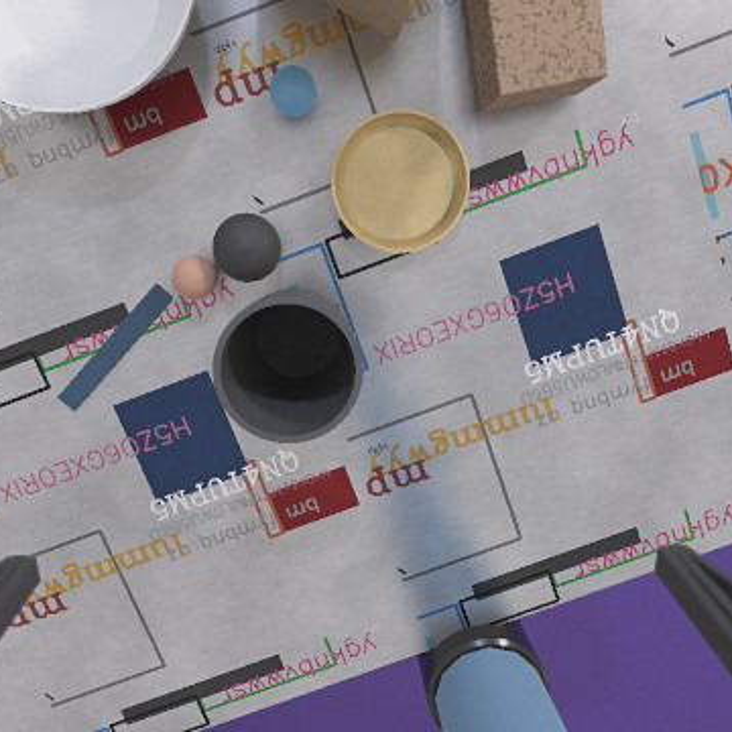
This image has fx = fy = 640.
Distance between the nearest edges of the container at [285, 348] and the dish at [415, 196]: 1.7 inches
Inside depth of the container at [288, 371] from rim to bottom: 4.8 inches
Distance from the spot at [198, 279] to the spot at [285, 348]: 2.9 inches
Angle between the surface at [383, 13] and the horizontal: 90°
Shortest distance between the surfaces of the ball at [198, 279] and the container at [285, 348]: 1.2 inches
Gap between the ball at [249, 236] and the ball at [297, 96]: 2.5 inches
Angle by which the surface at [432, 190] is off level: 0°
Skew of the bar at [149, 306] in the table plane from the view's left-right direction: 47°
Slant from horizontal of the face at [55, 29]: 0°
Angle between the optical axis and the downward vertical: 11°
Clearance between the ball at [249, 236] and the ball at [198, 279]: 0.2 inches
